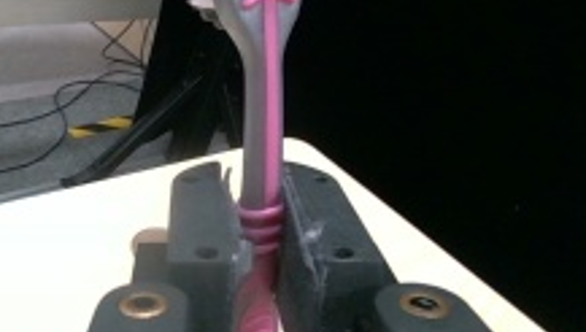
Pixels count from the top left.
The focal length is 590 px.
**Question:** What's the distance from my viewpoint to the pink toothbrush at (263, 122)?
**Answer:** 0.3 ft.

**Question:** How distant is the pink toothbrush at (263, 122) from point (417, 206)?
**Answer:** It comes to 4.0 ft.

**Question:** Seen from the camera, which is farther off, point (265, 139) or point (482, 74)?
**Answer:** Point (482, 74) is deeper.

**Question:** Determine the distance from point (122, 58) to point (357, 195).
**Answer:** The distance is about 5.7 ft.

**Question:** Checking: how far is point (265, 139) from point (371, 106)?
**Answer:** It's about 4.0 ft.

**Question:** So how far away from us is point (417, 206) in this picture?
**Answer:** It's 4.2 ft away.

**Question:** Is point (371, 106) nearer the camera than point (122, 58), or is it the reverse?
**Answer:** Point (371, 106) is in front.

